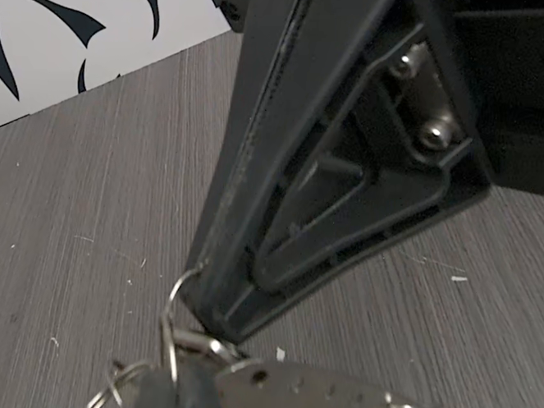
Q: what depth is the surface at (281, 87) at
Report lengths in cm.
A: Roughly 12.4 cm
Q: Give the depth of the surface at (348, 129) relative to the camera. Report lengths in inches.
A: Roughly 5.8 in
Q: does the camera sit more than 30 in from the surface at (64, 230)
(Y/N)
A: N
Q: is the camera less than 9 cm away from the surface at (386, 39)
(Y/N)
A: N
